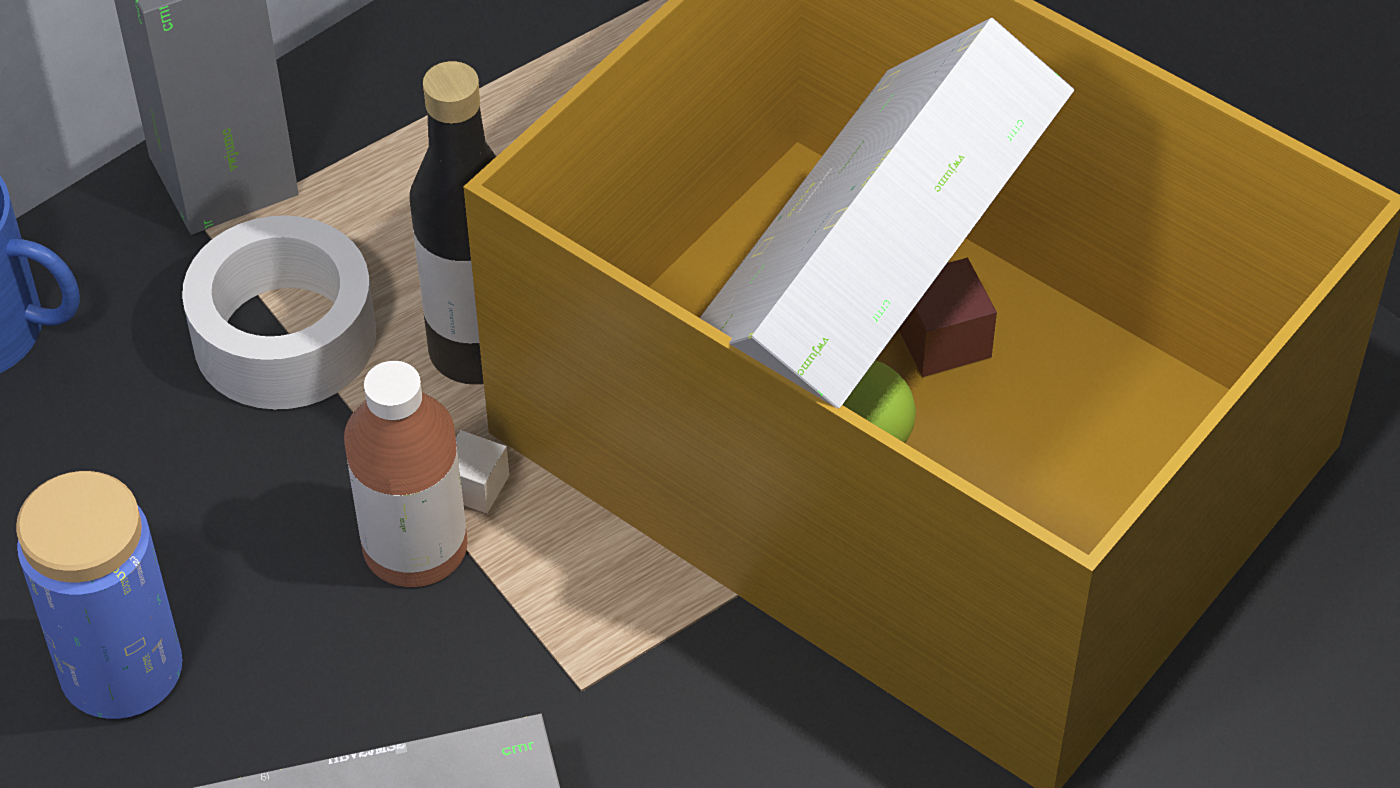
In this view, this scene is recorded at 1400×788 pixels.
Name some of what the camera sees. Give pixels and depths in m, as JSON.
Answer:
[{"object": "bottle", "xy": [405, 479], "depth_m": 1.632}]

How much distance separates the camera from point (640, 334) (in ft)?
5.205

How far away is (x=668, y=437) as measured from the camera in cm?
164.1

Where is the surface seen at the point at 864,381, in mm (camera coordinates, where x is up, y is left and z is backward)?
(7, -94, -1721)

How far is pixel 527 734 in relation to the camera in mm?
1591

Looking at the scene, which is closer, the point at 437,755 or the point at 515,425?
the point at 437,755

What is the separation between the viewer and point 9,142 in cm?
209.7

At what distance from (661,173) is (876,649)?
32.2 cm

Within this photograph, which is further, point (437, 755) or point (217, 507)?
point (217, 507)

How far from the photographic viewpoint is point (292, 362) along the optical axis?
1.758m

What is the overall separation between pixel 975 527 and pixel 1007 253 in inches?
15.18

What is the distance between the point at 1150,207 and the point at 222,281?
0.551 meters

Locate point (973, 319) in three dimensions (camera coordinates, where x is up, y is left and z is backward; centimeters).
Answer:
(4.4, -16.0, -177.1)

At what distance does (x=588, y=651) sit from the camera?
1687 mm

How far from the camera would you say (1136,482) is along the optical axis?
68.98 inches

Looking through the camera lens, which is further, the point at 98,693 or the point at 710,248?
the point at 710,248

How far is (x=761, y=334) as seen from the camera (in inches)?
59.24

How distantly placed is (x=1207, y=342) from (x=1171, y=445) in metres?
0.065
